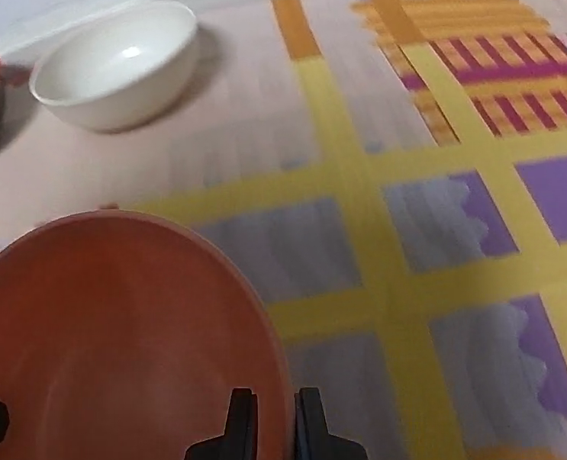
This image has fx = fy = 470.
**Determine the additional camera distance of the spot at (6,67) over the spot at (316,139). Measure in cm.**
9.5 centimetres

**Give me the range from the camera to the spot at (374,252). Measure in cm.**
23.5 centimetres

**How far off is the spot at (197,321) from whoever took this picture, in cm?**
15.2 centimetres

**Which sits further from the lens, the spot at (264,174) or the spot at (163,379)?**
The spot at (264,174)

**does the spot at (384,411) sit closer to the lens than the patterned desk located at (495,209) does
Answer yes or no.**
Yes

